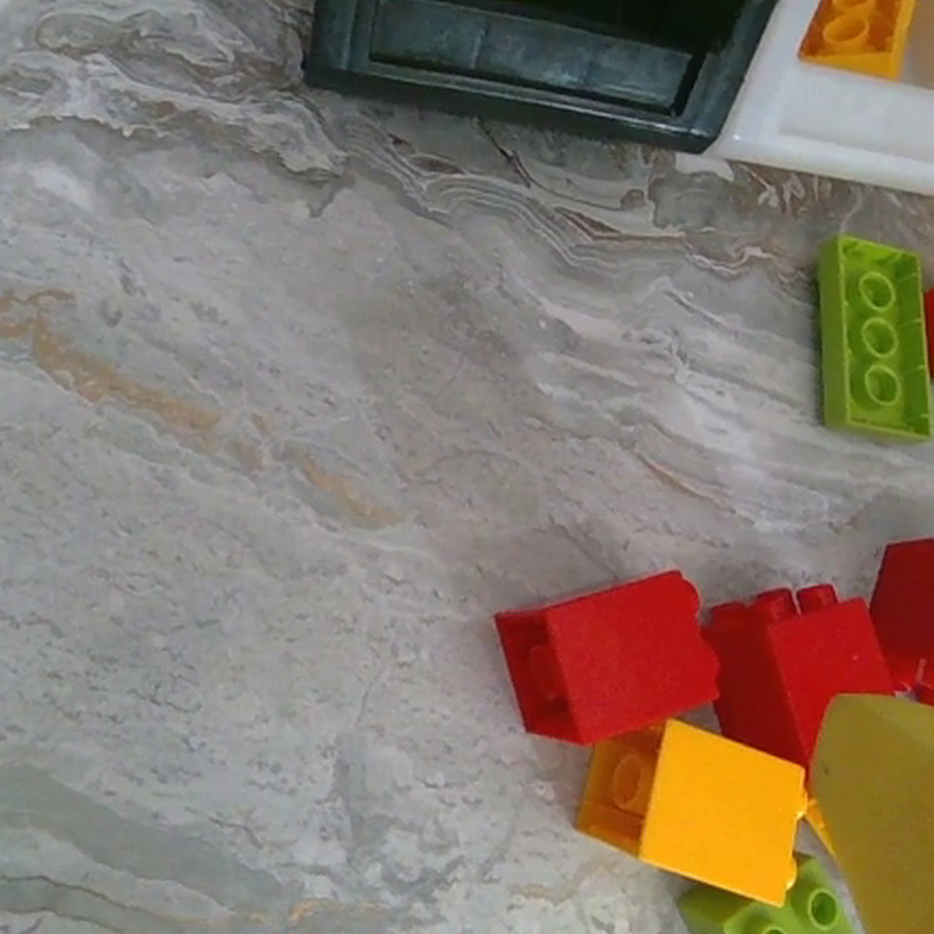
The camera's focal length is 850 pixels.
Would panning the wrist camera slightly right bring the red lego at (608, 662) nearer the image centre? Yes.
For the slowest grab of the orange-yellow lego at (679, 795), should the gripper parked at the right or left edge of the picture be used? Left.
